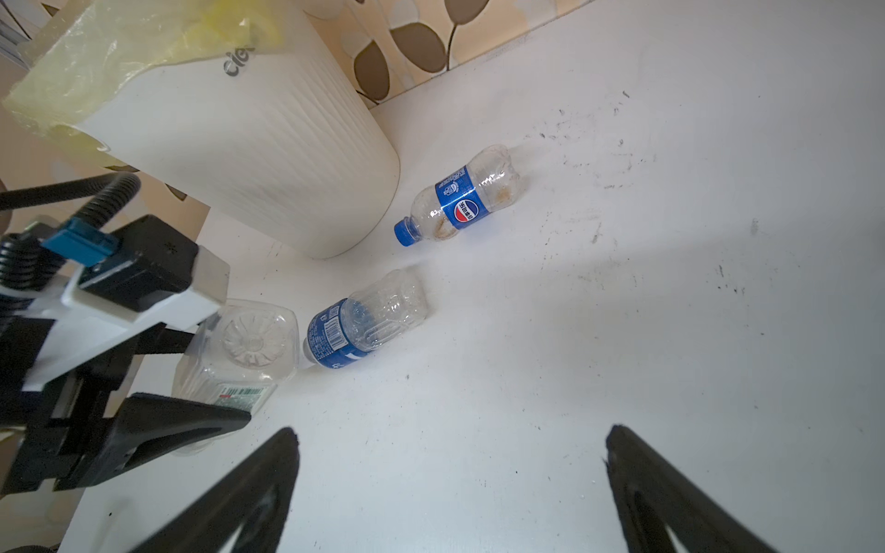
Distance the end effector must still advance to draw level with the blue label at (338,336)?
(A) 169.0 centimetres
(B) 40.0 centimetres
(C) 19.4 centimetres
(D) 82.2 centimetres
(C)
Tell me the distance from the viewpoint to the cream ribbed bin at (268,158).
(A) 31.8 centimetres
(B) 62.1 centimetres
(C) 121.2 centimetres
(A)
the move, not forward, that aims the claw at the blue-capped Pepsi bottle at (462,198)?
right 1.4 centimetres, up 0.1 centimetres
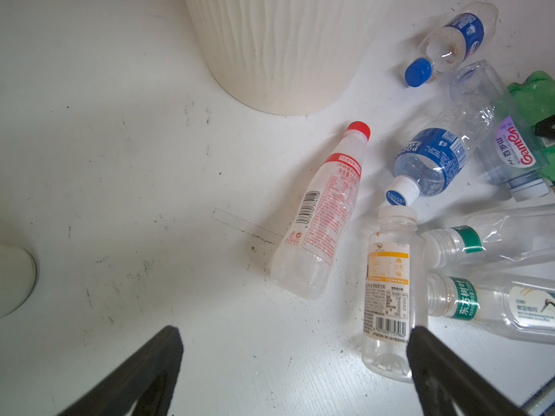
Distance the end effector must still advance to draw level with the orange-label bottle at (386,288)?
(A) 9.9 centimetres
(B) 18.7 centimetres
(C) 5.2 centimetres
(A)
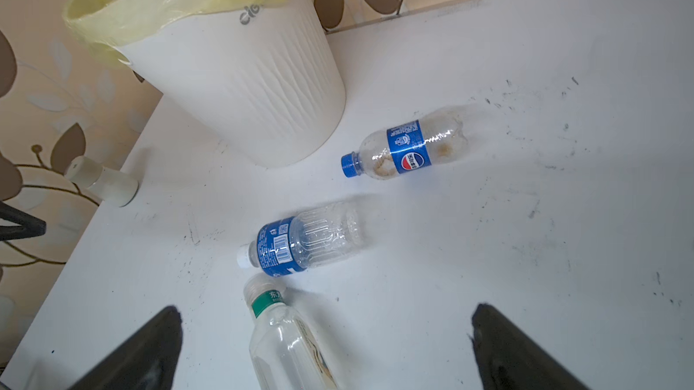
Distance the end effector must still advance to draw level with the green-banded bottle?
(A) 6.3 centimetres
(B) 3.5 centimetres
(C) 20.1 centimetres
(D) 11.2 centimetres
(D)
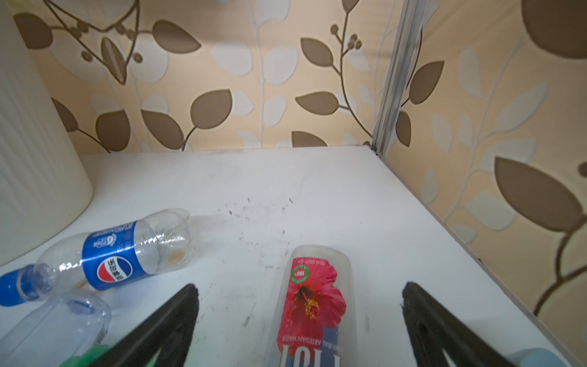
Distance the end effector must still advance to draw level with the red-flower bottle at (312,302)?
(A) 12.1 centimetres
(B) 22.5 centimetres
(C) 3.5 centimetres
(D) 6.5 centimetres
(C)
